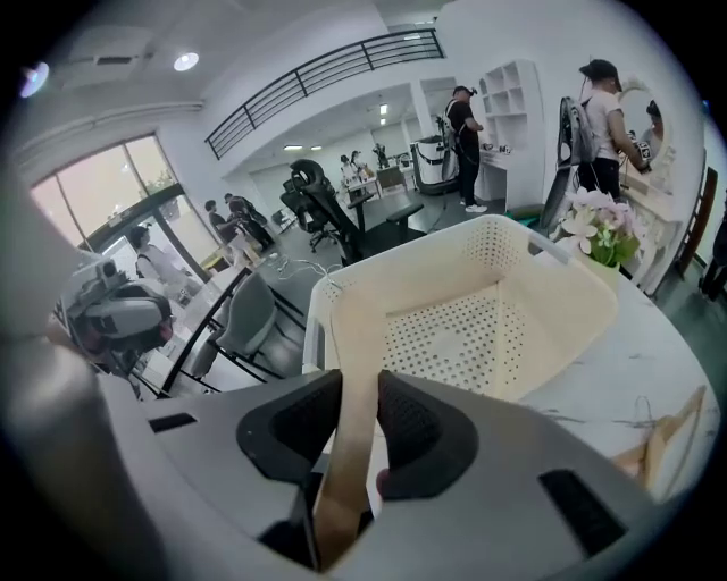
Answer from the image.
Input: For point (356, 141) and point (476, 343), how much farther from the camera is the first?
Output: Something like 10.6 feet.
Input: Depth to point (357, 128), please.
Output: About 10.6 feet from the camera.
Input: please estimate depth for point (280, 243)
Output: That's 12.9 feet.
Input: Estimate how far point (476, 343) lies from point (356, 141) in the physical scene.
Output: The distance is about 16.2 feet.
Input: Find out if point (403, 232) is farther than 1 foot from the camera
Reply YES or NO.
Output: YES
